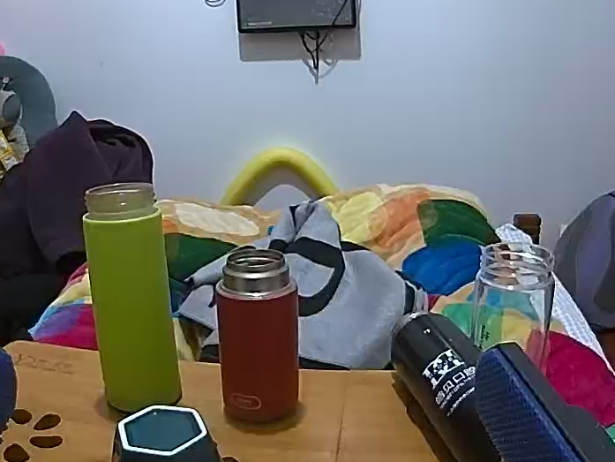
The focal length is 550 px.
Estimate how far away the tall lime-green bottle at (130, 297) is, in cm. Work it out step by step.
Actual size ≈ 6.0 cm
Edge pixels: (92, 302), (168, 293)
Apparent size = sqrt((168 - 92)^2 + (302 - 293)^2) = 77 px
Distance = focal length * actual size / apparent size = 550 * 6.0 / 77 = 42.9 cm
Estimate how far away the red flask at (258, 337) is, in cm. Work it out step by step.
Actual size ≈ 5.8 cm
Edge pixels: (218, 339), (297, 336)
Apparent size = sqrt((297 - 218)^2 + (339 - 336)^2) = 79 px
Distance = focal length * actual size / apparent size = 550 * 5.8 / 79 = 40.4 cm
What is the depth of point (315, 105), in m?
1.871
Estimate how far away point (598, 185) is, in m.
1.703
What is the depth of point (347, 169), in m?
1.906
